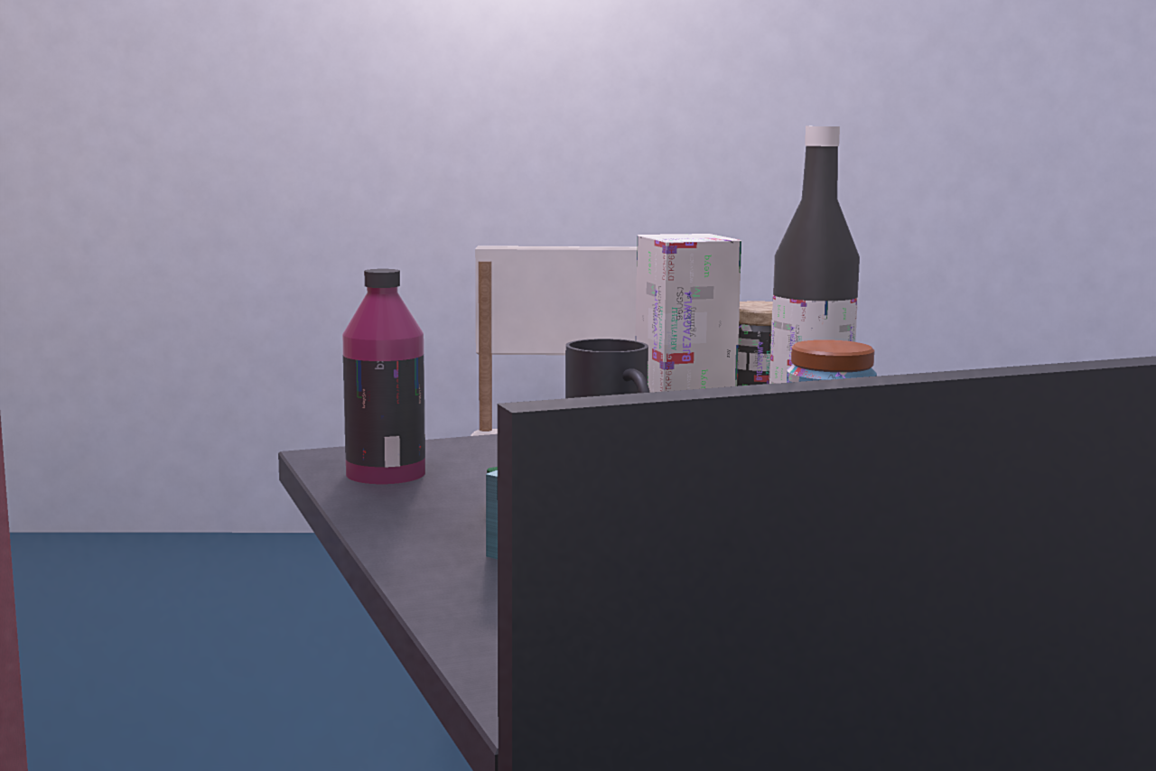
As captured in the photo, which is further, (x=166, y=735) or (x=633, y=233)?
(x=633, y=233)

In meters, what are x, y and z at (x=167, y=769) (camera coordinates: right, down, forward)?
(-0.710, 0.664, 2.294)

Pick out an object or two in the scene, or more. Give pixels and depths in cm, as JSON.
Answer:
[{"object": "box", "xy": [688, 310], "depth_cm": 121.7}]

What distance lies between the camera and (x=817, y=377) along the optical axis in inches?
38.73

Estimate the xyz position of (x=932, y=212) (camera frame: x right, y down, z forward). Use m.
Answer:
(0.933, -0.455, 3.492)

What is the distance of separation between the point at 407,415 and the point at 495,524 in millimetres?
222

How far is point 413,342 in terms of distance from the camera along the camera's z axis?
111.5 cm

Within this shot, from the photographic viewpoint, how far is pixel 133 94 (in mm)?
3379

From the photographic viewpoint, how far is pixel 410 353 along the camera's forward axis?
1.114 metres

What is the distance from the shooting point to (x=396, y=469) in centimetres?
112.4

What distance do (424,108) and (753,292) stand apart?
98.4cm

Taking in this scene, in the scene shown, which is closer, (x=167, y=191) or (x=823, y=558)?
(x=823, y=558)

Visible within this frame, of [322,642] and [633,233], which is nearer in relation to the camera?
[322,642]

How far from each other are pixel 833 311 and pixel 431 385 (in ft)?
8.057

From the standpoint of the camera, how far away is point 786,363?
3.909ft

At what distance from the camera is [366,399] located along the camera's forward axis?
1111 millimetres

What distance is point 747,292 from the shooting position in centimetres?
352.0

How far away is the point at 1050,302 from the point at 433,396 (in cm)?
166.9
